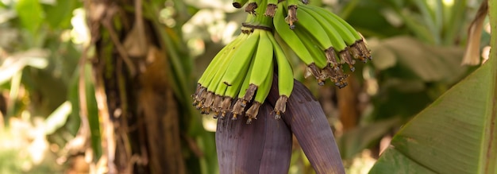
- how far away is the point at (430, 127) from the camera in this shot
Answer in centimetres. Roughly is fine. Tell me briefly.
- From the lens, the point at (430, 127) is about 155 cm away.
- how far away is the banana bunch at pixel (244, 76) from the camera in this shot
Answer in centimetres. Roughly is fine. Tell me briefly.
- From the lens, the banana bunch at pixel (244, 76) is about 127 cm away.
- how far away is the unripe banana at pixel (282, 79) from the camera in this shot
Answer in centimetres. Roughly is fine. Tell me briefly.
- From the lens, the unripe banana at pixel (282, 79) is about 124 cm away.
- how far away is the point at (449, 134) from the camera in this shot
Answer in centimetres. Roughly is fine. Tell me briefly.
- From the lens, the point at (449, 134) is about 154 cm away.
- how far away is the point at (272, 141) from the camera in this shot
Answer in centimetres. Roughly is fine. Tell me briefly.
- From the lens, the point at (272, 141) is about 125 cm away.
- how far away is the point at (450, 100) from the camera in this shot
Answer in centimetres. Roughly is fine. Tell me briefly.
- From the lens, the point at (450, 100) is about 153 cm away.
